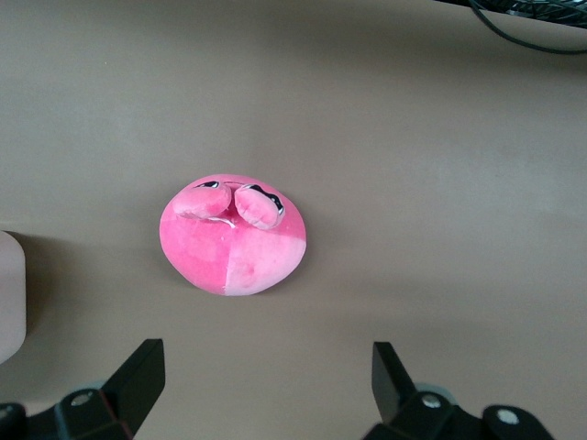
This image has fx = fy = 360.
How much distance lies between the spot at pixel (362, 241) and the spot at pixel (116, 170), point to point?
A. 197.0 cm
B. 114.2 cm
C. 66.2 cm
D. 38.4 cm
D.
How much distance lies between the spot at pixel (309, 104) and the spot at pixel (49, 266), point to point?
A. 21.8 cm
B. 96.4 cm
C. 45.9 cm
C.
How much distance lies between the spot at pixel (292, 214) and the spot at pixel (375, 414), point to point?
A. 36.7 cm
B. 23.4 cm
A.
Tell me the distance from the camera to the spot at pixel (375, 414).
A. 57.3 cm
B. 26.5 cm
A.
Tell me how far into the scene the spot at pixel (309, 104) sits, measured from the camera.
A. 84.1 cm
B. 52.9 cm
B.
